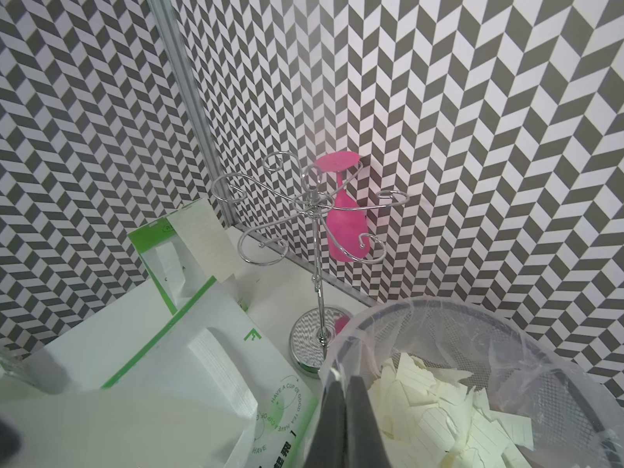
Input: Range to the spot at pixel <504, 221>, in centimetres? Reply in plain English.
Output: The spot at pixel <504, 221> sits 33 cm from the camera.
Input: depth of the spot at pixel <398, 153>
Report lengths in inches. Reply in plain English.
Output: From the viewpoint of this photo, the spot at pixel <398, 153> is 16 in away.
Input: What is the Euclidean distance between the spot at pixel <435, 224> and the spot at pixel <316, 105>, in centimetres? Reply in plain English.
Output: The segment joining the spot at pixel <435, 224> and the spot at pixel <316, 105> has a length of 28 cm.
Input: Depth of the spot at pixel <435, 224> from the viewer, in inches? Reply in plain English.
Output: The camera sees the spot at pixel <435, 224> at a depth of 16 in.
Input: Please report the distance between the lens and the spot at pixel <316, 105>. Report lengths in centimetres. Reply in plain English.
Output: From the lens, the spot at pixel <316, 105> is about 47 cm away.
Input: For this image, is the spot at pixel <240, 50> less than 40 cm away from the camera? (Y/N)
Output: N.
